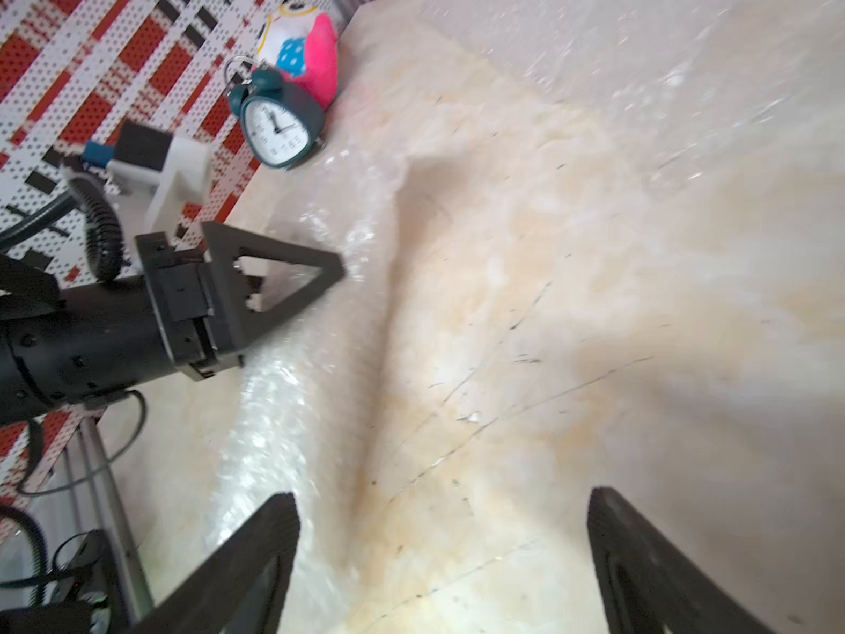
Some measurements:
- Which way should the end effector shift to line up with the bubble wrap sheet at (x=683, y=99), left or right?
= right
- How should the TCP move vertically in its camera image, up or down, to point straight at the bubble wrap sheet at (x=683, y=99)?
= up
